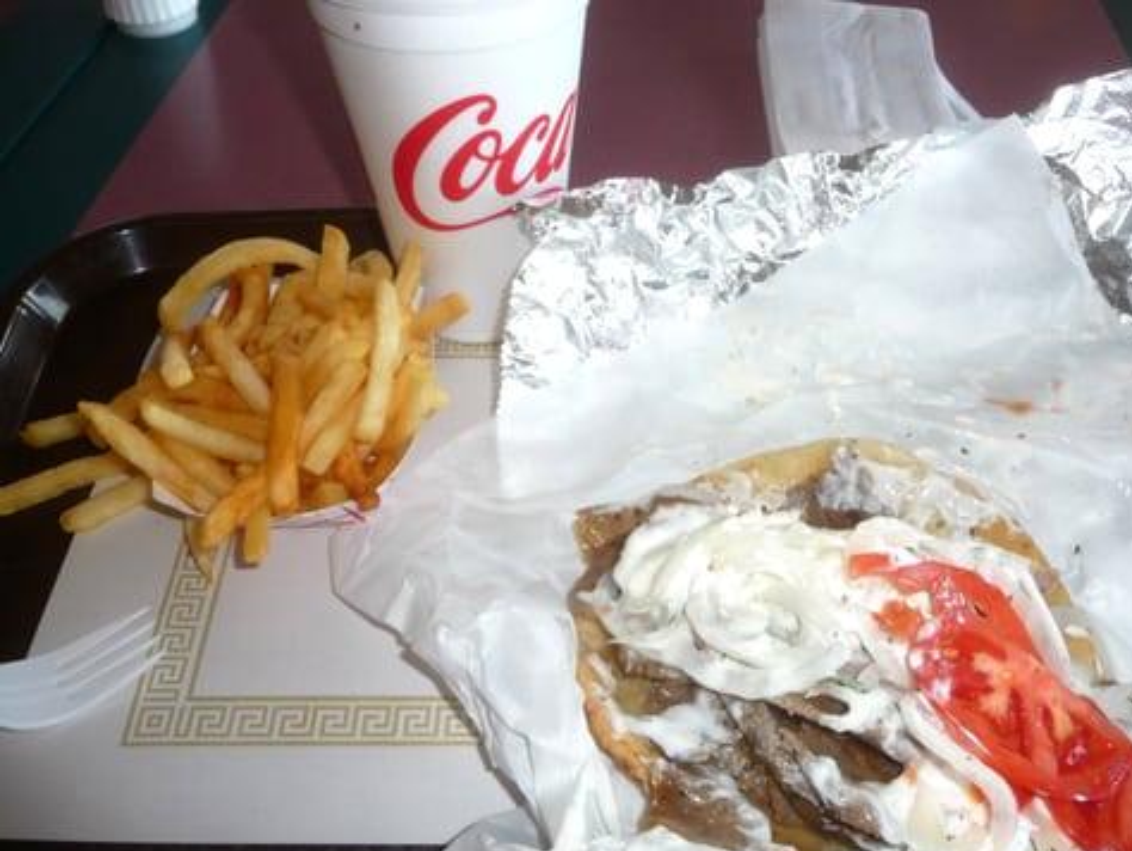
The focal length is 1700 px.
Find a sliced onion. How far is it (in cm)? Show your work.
Position in the image: (966, 770)
Edges: (906, 696), (1013, 835)
Size in the image = √((1013 - 906)² + (835 - 696)²) = 175 px
Actual size ≈ 4.6 cm
Distance = focal length · actual size / size in the image = 1700 · 4.6 / 175 = 44.7 cm
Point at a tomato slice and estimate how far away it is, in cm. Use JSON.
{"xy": [1035, 720], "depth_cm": 44.9}
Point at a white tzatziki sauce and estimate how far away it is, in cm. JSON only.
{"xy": [839, 651], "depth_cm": 45.7}
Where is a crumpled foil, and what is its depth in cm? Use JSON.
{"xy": [815, 197], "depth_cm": 54.5}
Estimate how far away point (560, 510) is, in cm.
51.2
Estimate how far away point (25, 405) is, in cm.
55.6
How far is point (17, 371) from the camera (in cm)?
56.2
